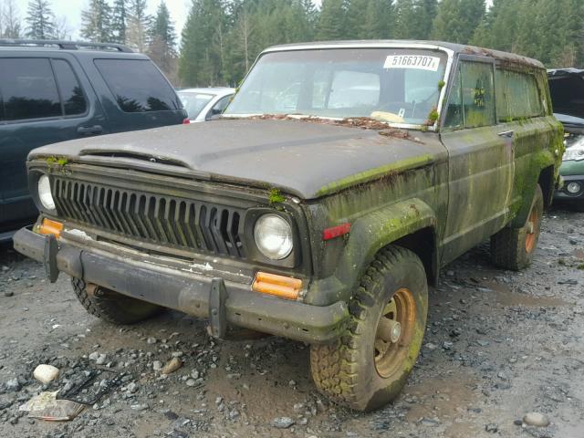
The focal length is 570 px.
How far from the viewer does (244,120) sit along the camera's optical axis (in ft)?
13.1

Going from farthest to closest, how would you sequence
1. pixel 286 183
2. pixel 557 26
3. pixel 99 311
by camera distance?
1. pixel 557 26
2. pixel 99 311
3. pixel 286 183

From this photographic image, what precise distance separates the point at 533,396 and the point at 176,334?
7.43ft

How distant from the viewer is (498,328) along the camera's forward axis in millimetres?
4172

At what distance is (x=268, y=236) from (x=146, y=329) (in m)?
1.91

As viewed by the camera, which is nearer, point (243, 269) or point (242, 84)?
point (243, 269)

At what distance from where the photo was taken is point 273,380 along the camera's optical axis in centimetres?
334

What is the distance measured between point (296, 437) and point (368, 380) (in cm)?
45

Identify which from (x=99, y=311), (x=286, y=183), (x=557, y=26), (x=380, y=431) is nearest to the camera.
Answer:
(x=286, y=183)

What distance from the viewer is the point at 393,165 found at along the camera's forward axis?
2.92 m

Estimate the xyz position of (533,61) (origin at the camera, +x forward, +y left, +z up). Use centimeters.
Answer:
(536, -225, 147)

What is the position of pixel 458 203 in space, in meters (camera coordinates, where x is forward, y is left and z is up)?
(3.63, -1.05, 0.10)

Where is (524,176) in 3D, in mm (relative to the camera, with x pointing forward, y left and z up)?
(4816, -1948, 356)

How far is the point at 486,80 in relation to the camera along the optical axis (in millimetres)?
4266

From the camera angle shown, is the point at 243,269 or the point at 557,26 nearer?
the point at 243,269

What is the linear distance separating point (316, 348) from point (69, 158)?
163 centimetres

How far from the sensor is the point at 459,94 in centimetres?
382

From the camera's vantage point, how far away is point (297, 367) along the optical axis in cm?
350

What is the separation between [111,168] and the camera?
9.35 ft

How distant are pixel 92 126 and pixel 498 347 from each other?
4.12 meters

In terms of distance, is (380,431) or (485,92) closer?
(380,431)

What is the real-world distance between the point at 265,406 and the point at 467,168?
1954 millimetres

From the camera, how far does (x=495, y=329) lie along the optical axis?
4148 mm
